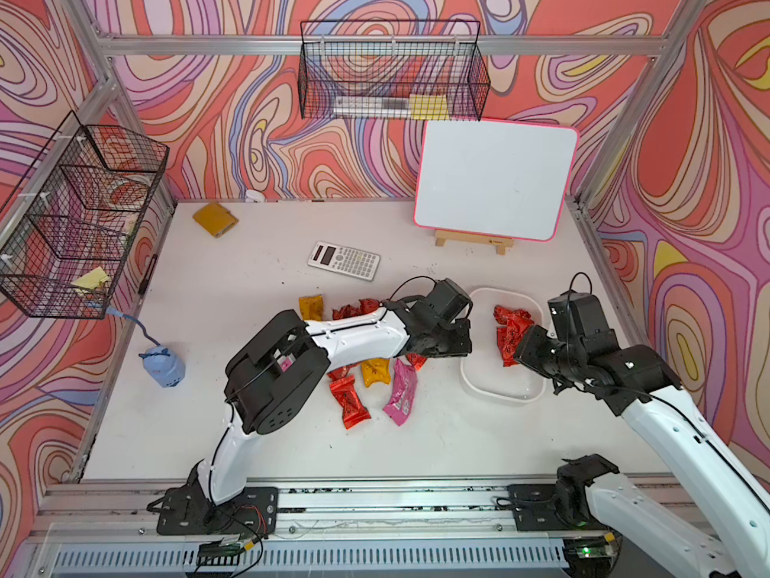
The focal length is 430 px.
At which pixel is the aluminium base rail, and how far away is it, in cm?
(420, 529), 74.1 cm
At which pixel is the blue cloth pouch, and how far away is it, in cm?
(168, 371), 85.7 cm
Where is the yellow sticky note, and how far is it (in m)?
(97, 277), 0.729 m
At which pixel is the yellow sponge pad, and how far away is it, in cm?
(213, 217), 118.1 cm
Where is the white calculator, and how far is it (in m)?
(337, 259), 1.082 m
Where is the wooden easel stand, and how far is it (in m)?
(502, 245), 1.068 m
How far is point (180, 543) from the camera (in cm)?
72.7
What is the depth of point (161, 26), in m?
0.892
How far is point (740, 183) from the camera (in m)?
0.754
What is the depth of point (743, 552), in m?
0.411
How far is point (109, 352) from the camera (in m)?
0.984
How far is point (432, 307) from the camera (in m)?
0.717
